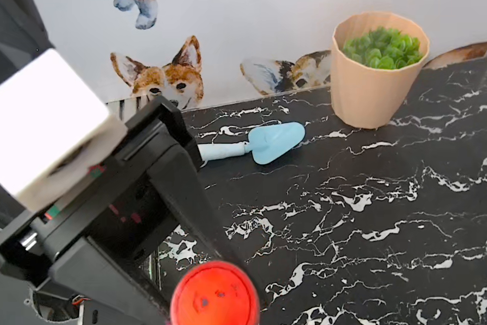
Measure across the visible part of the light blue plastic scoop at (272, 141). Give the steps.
Actual span ≈ 14.7 cm
Endpoints: (214, 159), (305, 132)
Apparent span = √((305 - 214)² + (159 - 132)²) = 95 px
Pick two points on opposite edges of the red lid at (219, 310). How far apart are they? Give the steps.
Actual span ≈ 3.3 cm
Endpoints: (170, 310), (258, 310)
Apparent span = 258 - 170 = 88 px
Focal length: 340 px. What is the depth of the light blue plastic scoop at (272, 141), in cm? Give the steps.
Depth = focal length × actual span / apparent span = 340 × 14.7 / 95 = 52.6 cm
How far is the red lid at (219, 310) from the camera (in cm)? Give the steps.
Depth = focal length × actual span / apparent span = 340 × 3.3 / 88 = 12.8 cm
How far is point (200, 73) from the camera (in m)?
0.604
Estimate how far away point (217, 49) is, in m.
0.577
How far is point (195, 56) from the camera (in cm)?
58.0
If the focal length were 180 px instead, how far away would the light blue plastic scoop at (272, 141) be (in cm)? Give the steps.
Depth = focal length × actual span / apparent span = 180 × 14.7 / 95 = 27.9 cm
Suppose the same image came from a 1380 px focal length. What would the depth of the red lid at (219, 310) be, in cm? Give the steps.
Depth = focal length × actual span / apparent span = 1380 × 3.3 / 88 = 51.8 cm
